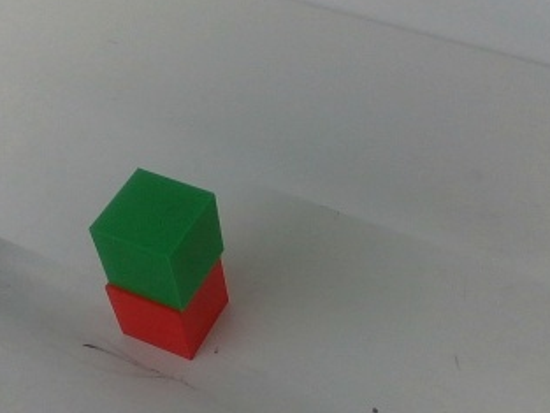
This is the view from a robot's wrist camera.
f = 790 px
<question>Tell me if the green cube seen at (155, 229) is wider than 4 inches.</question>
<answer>Nope</answer>
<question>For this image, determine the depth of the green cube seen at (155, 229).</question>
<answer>412 millimetres</answer>
